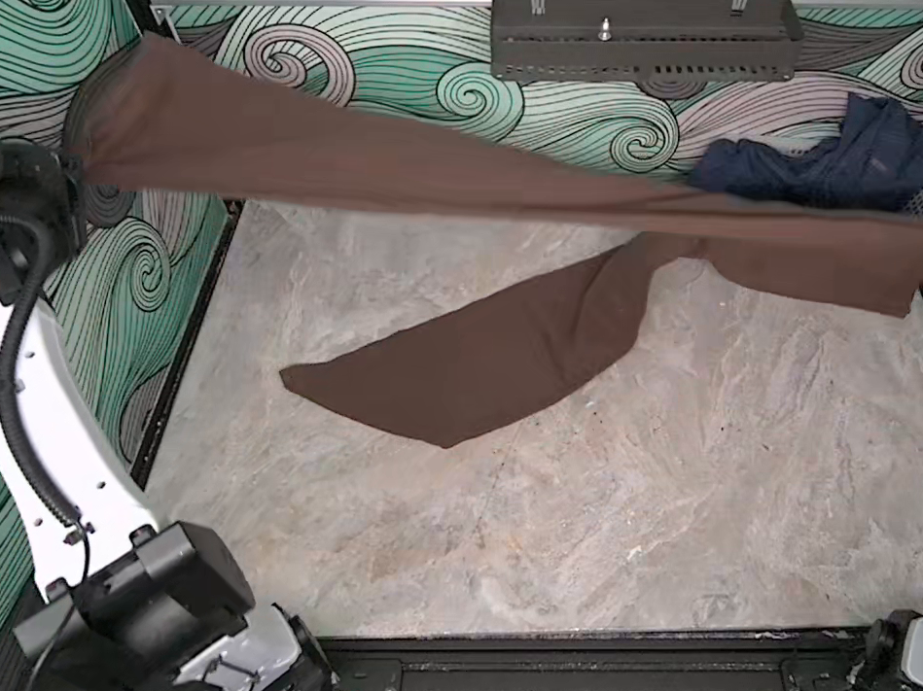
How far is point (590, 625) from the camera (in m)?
0.80
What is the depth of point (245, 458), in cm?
93.5
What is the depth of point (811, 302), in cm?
107.1
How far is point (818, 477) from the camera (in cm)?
91.9
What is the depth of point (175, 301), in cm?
109.9
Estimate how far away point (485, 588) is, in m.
0.83
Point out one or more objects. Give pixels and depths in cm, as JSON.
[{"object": "black base rail", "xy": [373, 673], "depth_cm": 75.7}]
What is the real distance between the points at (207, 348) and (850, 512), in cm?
91.5
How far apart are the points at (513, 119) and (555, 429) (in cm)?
51.9
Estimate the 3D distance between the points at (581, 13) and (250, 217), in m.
0.66
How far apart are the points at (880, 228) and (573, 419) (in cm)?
47.2
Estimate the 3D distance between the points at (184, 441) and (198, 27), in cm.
59.3
